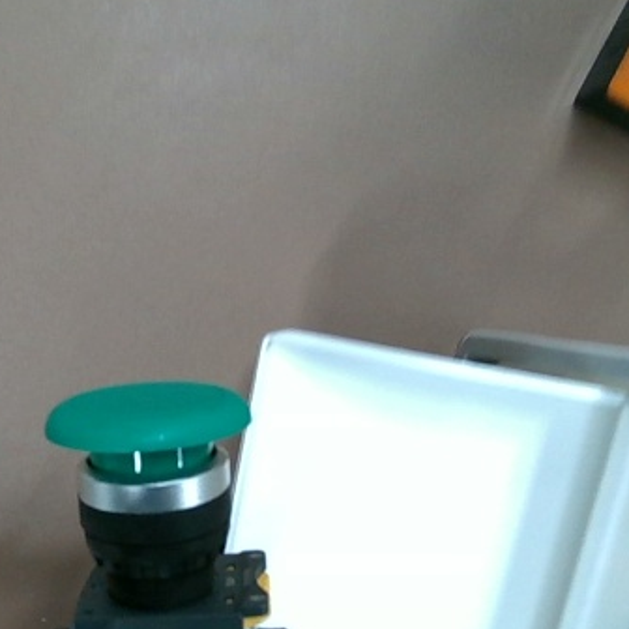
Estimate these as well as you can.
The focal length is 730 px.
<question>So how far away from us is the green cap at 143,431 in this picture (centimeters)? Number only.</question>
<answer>13.5</answer>
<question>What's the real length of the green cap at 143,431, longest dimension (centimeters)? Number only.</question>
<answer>3.7</answer>
